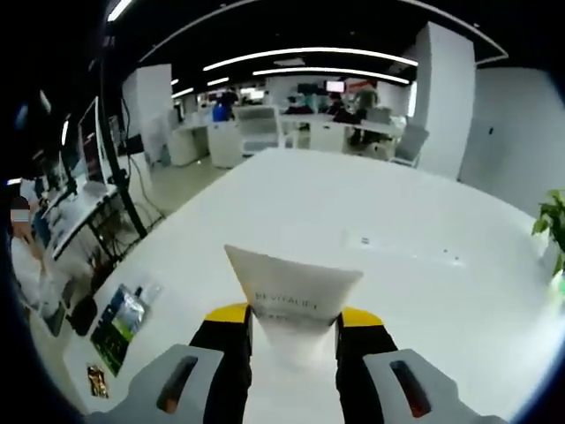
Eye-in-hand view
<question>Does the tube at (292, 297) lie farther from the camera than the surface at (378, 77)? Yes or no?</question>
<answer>no</answer>
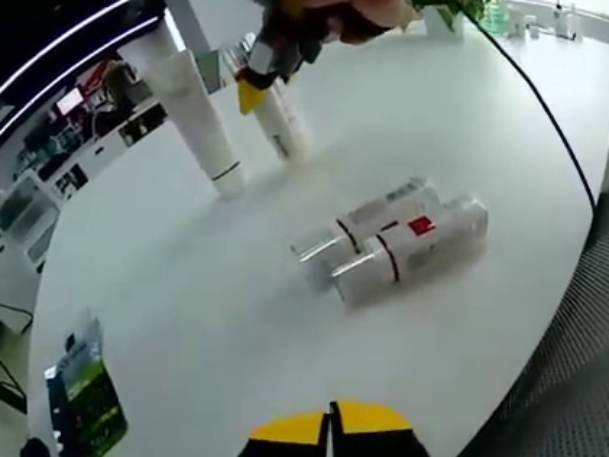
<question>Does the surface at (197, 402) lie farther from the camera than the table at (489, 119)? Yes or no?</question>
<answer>no</answer>
